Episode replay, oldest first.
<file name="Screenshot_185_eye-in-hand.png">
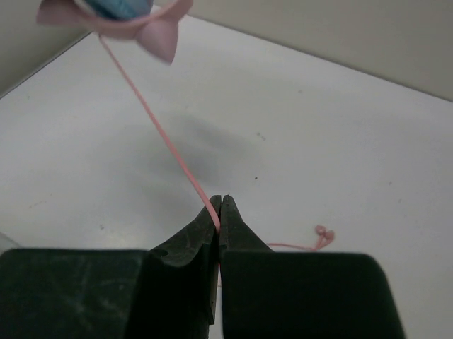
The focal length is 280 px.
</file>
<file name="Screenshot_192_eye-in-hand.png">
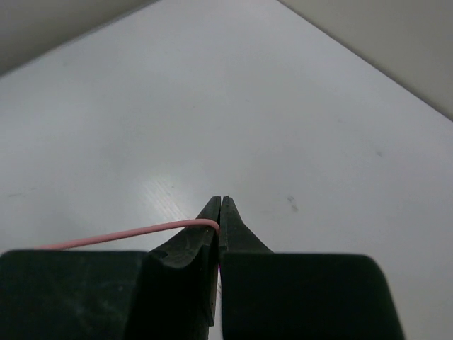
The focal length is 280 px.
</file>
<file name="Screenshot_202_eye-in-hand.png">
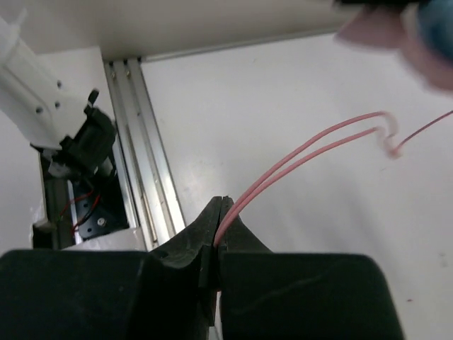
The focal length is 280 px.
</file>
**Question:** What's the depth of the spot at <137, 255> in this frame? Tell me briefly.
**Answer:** Estimated at 3.4 centimetres.

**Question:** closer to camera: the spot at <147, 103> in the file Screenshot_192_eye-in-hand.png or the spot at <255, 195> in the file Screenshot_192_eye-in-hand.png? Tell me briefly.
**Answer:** That would be the spot at <255, 195> in the file Screenshot_192_eye-in-hand.png.

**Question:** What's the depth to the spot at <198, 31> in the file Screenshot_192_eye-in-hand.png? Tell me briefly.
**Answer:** 58.3 centimetres, roughly.

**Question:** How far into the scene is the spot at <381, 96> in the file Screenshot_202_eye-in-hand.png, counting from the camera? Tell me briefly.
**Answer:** Estimated at 60.9 centimetres.

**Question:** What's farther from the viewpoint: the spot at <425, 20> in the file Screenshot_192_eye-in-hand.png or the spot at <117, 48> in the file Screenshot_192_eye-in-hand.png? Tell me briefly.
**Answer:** The spot at <117, 48> in the file Screenshot_192_eye-in-hand.png is more distant.

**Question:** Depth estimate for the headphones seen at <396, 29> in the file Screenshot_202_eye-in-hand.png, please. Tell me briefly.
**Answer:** I'd estimate 20.8 centimetres.

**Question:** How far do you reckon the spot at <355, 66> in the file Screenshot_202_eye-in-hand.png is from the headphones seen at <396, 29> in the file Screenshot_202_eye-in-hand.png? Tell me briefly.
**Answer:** Straight line: 48.4 centimetres.

